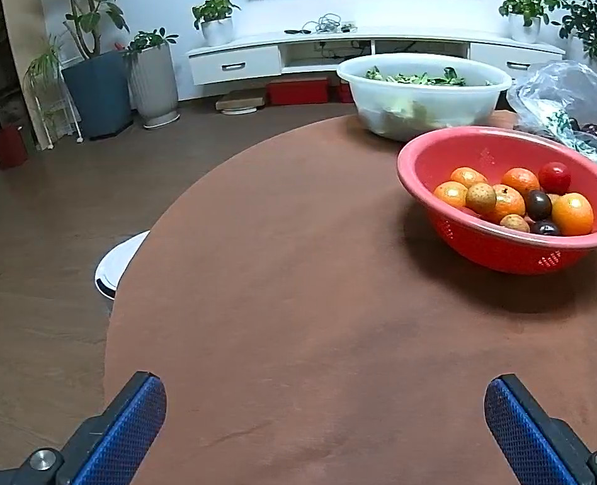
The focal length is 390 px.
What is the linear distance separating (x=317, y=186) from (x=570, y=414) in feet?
0.987

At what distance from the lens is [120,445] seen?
77mm

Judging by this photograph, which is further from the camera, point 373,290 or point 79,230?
point 79,230

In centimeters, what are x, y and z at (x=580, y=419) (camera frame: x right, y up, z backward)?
(15.3, -9.5, -15.4)

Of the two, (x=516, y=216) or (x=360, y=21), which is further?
(x=360, y=21)

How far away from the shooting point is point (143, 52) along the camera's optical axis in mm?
1882

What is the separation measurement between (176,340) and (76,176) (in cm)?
199.9

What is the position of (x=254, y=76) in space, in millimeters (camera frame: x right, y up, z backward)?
(-247, 893, -1952)

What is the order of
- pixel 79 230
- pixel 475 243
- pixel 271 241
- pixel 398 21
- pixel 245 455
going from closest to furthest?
pixel 245 455, pixel 475 243, pixel 271 241, pixel 79 230, pixel 398 21

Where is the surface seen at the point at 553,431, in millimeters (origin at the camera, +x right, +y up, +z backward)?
(60, -44, -70)

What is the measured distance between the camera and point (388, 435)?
173 mm

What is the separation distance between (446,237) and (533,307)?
0.081 metres

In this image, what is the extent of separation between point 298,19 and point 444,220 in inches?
85.27

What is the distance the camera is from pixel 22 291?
1115mm

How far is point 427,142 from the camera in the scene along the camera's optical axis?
0.319 metres

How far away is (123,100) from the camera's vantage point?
2.172 meters

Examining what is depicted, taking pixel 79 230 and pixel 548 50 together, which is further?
pixel 548 50

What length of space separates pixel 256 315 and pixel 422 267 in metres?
0.123

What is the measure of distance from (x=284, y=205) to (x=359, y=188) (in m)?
0.075

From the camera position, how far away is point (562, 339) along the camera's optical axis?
19.9cm

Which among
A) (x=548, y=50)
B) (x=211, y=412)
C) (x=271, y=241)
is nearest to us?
(x=211, y=412)

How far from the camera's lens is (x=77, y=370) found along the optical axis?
0.830 metres

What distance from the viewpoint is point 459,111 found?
0.399m
